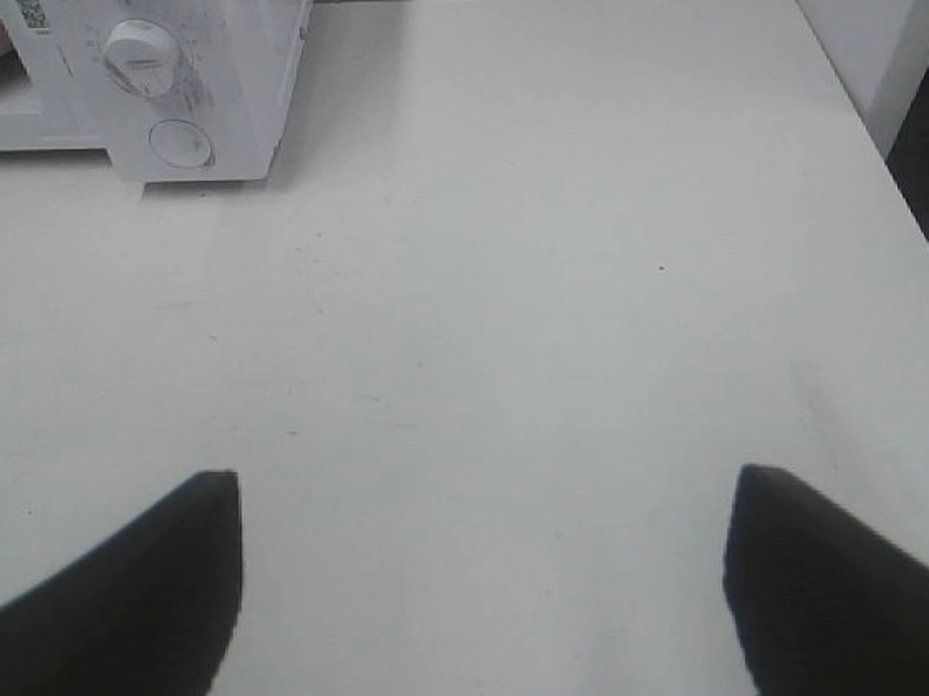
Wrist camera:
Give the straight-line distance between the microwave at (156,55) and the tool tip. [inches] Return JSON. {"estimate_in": 15.6}
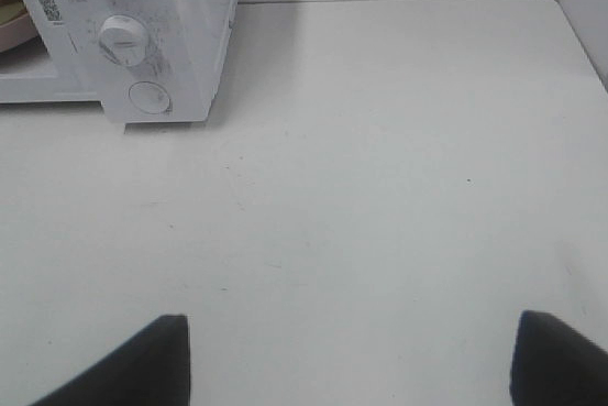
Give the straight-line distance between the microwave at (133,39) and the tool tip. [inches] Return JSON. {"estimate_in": 15.6}
